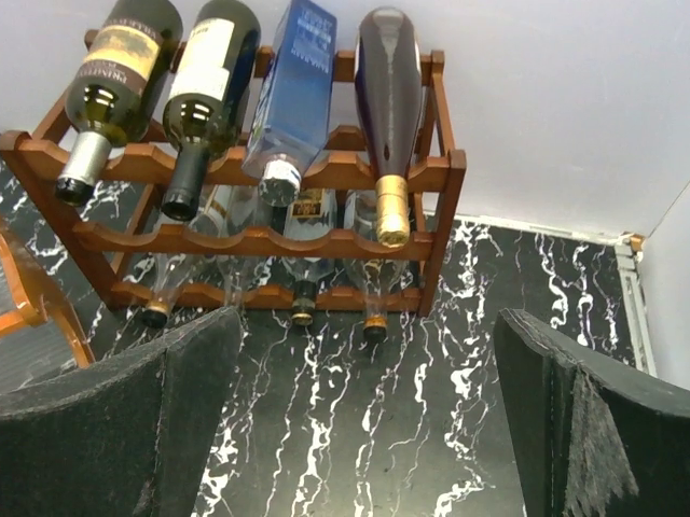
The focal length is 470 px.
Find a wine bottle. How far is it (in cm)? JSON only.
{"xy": [386, 58], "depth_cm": 49.1}
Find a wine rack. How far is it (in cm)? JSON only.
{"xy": [33, 156], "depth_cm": 43.0}
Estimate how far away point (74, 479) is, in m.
0.071
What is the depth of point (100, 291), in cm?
59.2
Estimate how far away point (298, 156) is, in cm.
40.0
